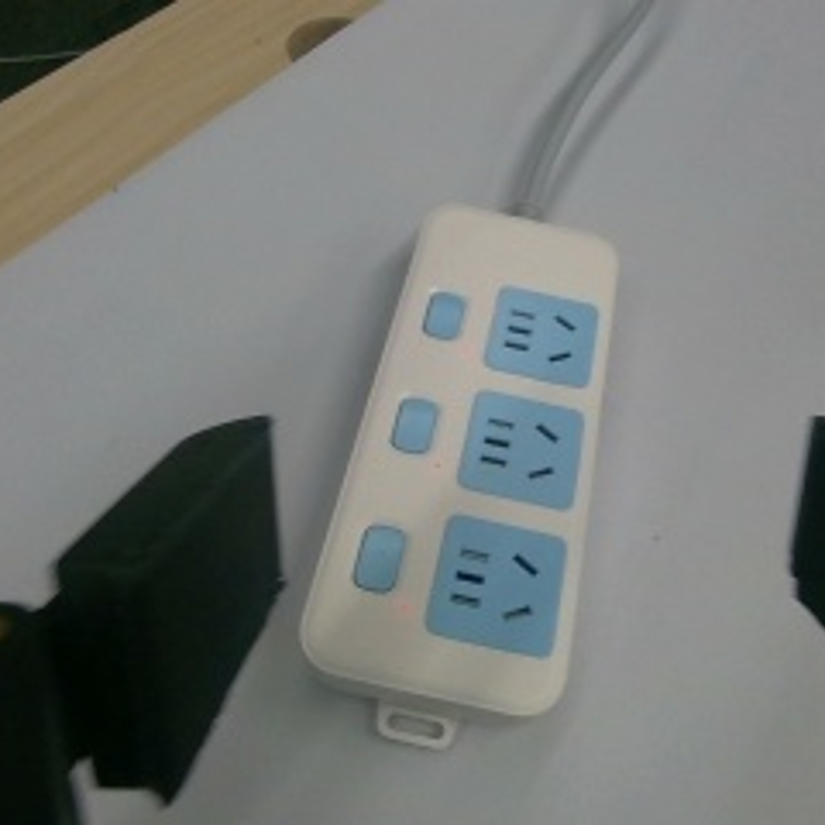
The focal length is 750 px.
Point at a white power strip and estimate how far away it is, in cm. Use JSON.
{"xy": [441, 596], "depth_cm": 19.9}
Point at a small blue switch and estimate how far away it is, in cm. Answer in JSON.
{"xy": [383, 544], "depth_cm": 20.5}
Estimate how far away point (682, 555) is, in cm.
24.5
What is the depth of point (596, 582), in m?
0.24
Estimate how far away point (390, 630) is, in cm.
19.4
